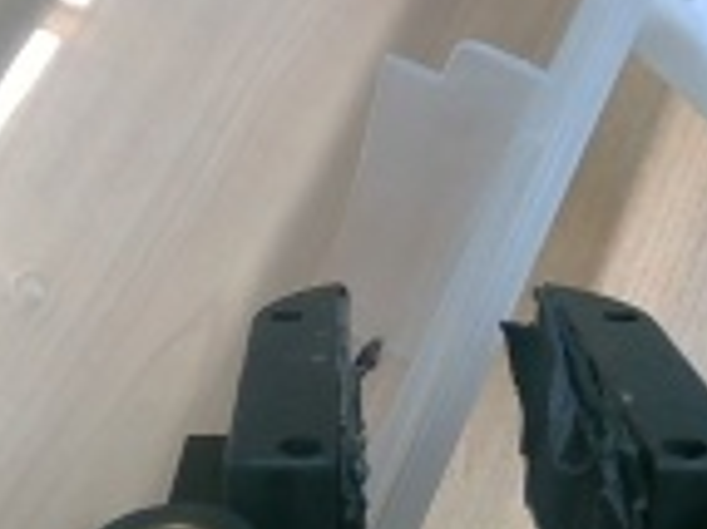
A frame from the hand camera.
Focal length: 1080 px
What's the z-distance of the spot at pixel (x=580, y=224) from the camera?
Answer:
224 mm
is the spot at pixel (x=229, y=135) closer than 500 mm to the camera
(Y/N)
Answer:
Y
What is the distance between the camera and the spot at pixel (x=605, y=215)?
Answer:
226 mm
